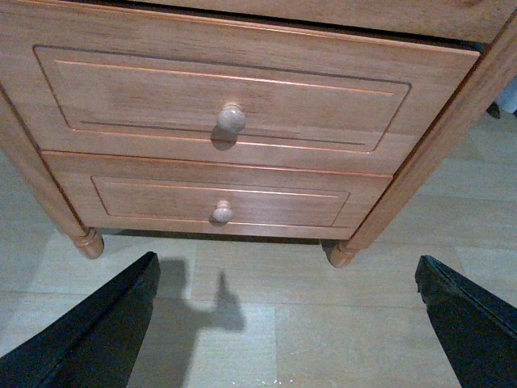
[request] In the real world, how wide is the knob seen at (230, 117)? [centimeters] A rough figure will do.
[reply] 2 cm.
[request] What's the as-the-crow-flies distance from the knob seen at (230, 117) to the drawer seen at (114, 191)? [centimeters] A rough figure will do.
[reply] 19 cm.
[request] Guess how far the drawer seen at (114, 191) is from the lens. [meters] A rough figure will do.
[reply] 0.37 m.
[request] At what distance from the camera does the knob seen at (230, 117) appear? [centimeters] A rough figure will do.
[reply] 26 cm.
